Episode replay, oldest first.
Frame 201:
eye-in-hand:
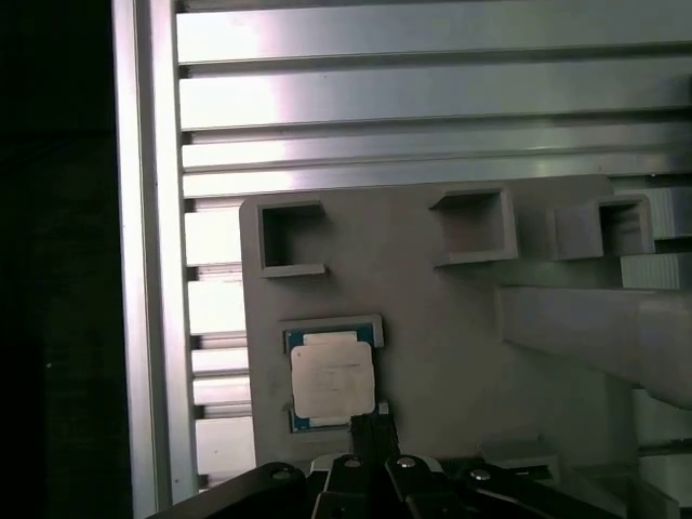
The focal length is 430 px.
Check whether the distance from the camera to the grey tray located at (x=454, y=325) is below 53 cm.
Yes.
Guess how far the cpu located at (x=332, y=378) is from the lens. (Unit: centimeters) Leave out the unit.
22.5
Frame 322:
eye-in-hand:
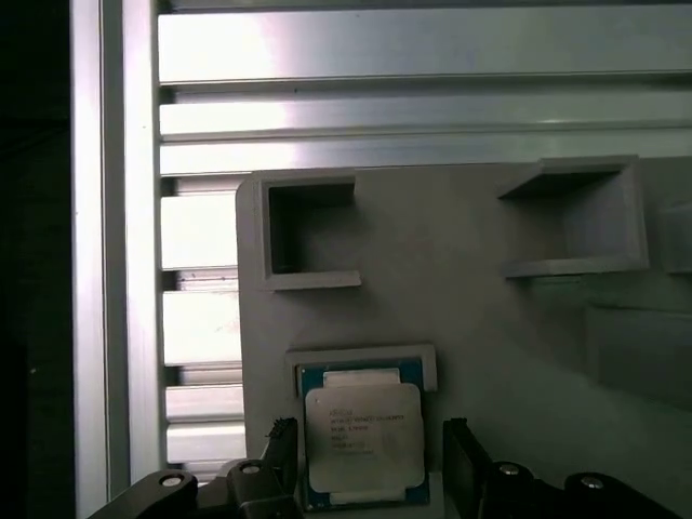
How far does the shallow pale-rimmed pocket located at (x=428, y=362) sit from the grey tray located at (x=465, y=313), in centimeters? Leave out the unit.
2.8
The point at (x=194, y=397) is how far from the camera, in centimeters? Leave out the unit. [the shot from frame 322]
17.8
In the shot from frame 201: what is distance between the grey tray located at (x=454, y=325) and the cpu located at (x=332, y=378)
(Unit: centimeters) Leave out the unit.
7.6
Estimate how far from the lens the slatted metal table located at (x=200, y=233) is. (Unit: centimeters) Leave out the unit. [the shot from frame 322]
18.0
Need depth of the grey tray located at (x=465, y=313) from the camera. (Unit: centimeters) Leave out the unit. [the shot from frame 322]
17.5
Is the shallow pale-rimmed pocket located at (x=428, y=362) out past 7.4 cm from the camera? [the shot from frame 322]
Yes.
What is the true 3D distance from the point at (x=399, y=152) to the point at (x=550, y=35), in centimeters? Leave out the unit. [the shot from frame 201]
11.7
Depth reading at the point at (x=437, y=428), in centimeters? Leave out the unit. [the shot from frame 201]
24.1
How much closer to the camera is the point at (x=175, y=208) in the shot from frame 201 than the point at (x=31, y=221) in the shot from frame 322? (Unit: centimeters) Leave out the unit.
74.8
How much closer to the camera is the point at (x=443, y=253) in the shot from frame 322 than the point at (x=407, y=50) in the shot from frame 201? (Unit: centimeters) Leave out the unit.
7.8
